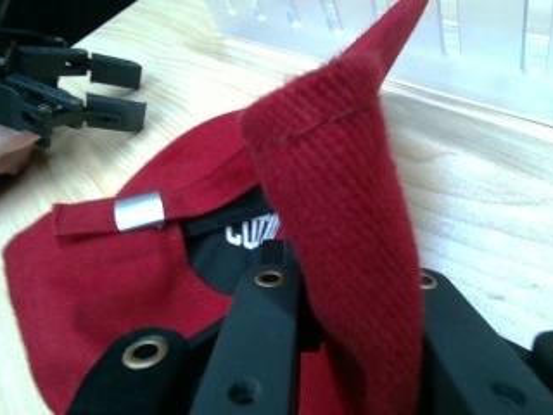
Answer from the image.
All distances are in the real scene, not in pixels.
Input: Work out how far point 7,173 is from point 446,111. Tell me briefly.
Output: Just about 340 millimeters.
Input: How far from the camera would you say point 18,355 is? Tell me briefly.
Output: Maybe 209 millimeters.
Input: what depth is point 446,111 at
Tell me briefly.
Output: Looks like 203 millimeters.
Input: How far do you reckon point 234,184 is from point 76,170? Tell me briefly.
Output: Around 162 millimeters.
